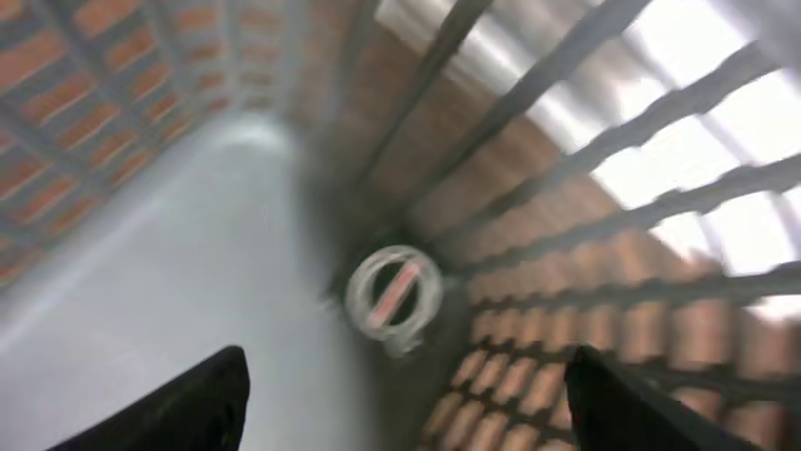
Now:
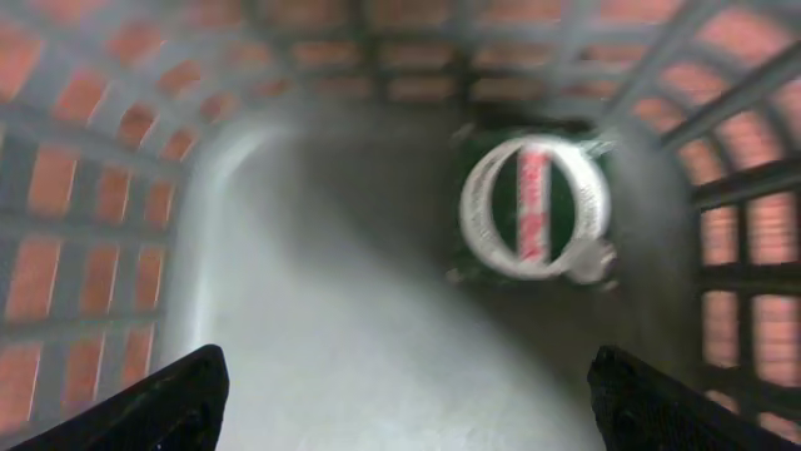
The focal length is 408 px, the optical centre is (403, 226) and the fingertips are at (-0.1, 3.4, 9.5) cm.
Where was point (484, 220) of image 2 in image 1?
[365, 284]
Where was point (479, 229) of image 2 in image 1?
[359, 288]
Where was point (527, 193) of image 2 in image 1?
[395, 286]
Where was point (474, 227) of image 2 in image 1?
[358, 284]
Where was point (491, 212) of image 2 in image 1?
[372, 282]
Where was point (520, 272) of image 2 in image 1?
[362, 327]
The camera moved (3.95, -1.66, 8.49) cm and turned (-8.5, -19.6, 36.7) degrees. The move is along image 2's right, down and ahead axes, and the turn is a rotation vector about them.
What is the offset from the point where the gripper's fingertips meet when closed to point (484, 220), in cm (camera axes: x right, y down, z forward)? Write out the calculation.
Match in image 1: (365, 284)
Lens distortion: small
Corrected for the turn = (365, 284) rotated by (8.5, 19.6, -36.7) degrees = (522, 195)
Shift in x = 522 - 484 = 38 px
Pixels from centre = 522 - 403 = 119 px
Depth = (focal length * move right - pixels from centre * move ahead) / shift = (408 * 3.95 - 119 * 8.49) / 38 = (1611.6 - 1010.31) / 38 = 601.29 / 38 = 15.8 cm
Right of the camera = (x - centre x) * depth / focal length = (484 - 403) * 15.8 / 408 = 3.1 cm
Down from the camera = (y - centre y) * depth / focal length = (220 - 226) * 15.8 / 408 = -0.2 cm
From the fingertips = (right, down, depth) - fingertips = (3.1, -0.2, 15.8) - (-0.1, 3.4, 9.5) = (3.2, -3.6, 6.3) cm
Is that point where the fingertips would close? no
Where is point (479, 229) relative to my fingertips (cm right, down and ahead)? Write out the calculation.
Match in image 1: (359, 288)
Lens distortion: small
Corrected for the turn = (359, 288) rotated by (8.5, 19.6, -36.7) degrees = (519, 201)
Shift in x = 519 - 479 = 40 px
Pixels from centre = 519 - 403 = 116 px
Depth = (focal length * move right - pixels from centre * move ahead) / shift = (408 * 3.95 - 116 * 8.49) / 40 = (1611.6 - 984.84) / 40 = 626.76 / 40 = 15.7 cm
Right of the camera = (x - centre x) * depth / focal length = (479 - 403) * 15.7 / 408 = 2.9 cm
Down from the camera = (y - centre y) * depth / focal length = (229 - 226) * 15.7 / 408 = 0.1 cm
From the fingertips = (right, down, depth) - fingertips = (2.9, 0.1, 15.7) - (-0.1, 3.4, 9.5) = (3.0, -3.3, 6.2) cm
Is that point where the fingertips would close? no
